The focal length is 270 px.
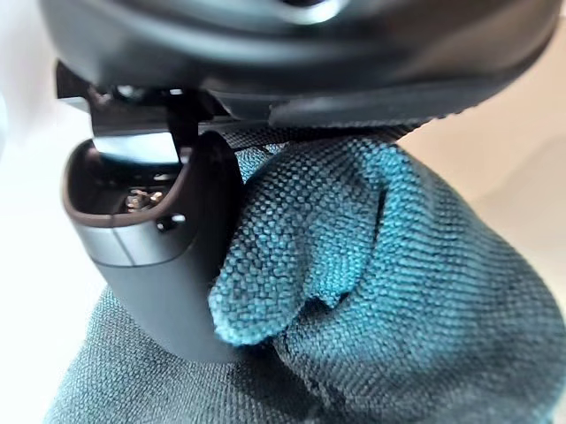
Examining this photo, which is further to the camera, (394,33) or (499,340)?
(499,340)

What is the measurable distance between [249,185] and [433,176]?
1.89 inches

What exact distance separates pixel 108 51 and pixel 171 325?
0.187ft

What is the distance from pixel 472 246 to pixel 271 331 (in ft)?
0.18

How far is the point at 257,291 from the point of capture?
60 mm

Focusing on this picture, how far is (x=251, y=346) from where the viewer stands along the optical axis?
0.233 feet

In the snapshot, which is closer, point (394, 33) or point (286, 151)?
point (394, 33)

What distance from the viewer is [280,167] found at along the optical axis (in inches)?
2.56

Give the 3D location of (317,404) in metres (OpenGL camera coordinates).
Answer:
(0.007, -0.049, -0.069)

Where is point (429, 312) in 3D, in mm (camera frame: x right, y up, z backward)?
(35, -25, -68)

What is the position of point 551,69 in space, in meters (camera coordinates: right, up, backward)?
(0.202, 0.114, -0.200)

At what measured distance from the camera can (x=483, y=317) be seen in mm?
68

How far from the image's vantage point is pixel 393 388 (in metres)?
0.07

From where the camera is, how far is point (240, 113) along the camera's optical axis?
0.179 feet

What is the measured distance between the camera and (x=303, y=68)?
0.146 feet

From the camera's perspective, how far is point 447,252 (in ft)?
0.22

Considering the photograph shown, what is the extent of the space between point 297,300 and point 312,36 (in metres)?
0.05

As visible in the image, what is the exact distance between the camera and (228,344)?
66 millimetres

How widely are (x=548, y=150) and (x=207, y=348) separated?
26.3cm

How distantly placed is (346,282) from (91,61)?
0.07 m
